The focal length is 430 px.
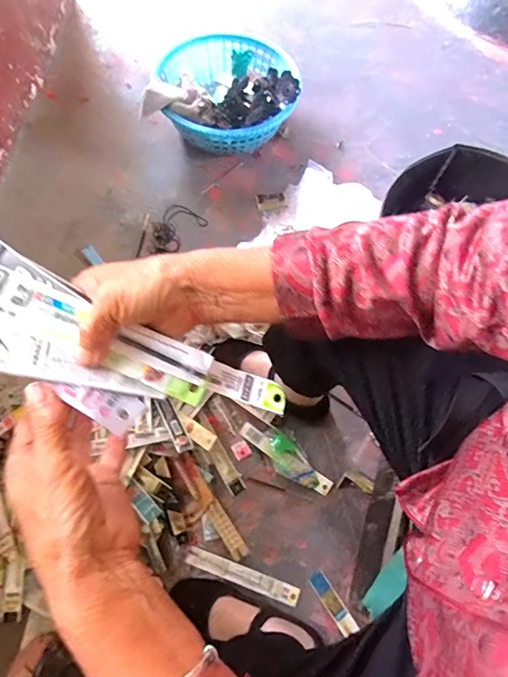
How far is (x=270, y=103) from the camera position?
92.9 centimetres

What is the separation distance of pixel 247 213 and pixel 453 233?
70.8cm

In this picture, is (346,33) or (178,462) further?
(346,33)

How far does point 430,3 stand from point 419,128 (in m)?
0.475

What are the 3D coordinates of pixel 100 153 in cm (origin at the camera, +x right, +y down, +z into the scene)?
(-36.8, -44.3, 103.7)

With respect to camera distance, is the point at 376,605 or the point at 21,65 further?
the point at 21,65

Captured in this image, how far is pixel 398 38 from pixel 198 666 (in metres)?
1.446

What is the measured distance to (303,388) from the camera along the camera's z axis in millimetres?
659

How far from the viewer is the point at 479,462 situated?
242 millimetres

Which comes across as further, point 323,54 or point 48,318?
point 323,54

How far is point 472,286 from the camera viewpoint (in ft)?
0.882

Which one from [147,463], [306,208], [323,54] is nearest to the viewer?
[147,463]

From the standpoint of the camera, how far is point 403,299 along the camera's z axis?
0.294 m

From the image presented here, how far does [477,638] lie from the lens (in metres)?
0.207

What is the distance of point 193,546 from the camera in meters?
0.674

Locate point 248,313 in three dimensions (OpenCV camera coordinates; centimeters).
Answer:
(-0.4, -1.8, 32.2)

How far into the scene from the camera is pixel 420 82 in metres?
1.139

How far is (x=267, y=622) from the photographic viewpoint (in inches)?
22.26

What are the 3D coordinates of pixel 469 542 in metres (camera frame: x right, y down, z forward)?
(0.118, 0.112, 0.237)

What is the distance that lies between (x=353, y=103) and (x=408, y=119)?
5.58 inches

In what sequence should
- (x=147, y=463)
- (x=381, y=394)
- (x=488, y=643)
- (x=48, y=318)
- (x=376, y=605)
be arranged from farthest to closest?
(x=147, y=463) → (x=376, y=605) → (x=381, y=394) → (x=48, y=318) → (x=488, y=643)

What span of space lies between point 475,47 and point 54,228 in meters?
1.223

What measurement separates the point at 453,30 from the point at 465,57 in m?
0.118
